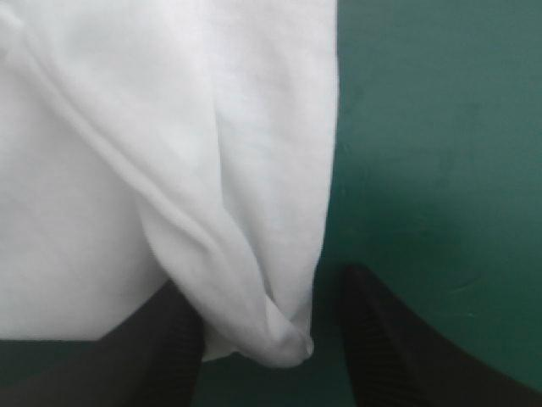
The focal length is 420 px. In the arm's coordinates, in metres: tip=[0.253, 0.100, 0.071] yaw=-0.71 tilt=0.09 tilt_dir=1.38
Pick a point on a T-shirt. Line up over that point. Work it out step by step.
T-shirt: pixel (170, 128)
Spot straight below the gripper: (274, 294)
Gap right in the image ≈ -0.024 m
Gap up in the image ≈ 0.049 m
Image right, in the arm's axes = (cos(yaw), sin(yaw)) = (cos(-0.71), sin(-0.71)) = (0.758, -0.652)
Image up, in the arm's axes = (-sin(yaw), cos(yaw)) = (0.652, 0.758)
Move = gap right × image right + gap up × image up = -0.024 × (0.758, -0.652) + 0.049 × (0.652, 0.758) = (0.014, 0.053) m
Goal = tip + move = (0.253, 0.100) + (0.014, 0.053) = (0.267, 0.153) m
Length of the move = √(0.014² + 0.053²) = 0.055 m
Lined up before moving (within 0.02 m)? 0.055 ≥ 0.02, so no
